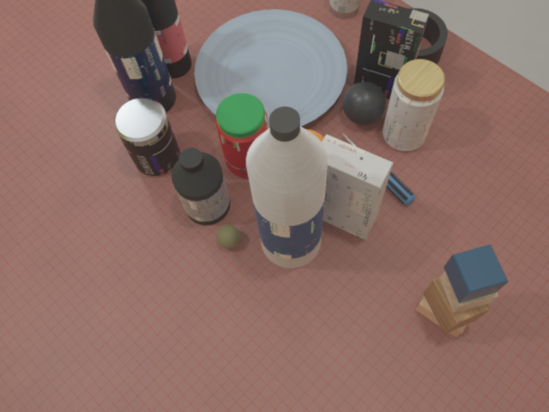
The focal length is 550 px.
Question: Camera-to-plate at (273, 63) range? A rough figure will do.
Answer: About 94 cm.

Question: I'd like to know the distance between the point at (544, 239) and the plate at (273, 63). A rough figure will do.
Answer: About 51 cm.

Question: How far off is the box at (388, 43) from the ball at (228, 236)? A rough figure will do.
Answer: About 36 cm.

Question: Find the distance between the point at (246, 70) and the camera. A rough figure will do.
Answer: About 93 cm.

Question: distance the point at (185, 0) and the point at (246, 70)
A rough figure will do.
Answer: About 20 cm.

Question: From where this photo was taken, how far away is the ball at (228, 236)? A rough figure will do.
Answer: About 78 cm.

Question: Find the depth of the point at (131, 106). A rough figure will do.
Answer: About 78 cm.

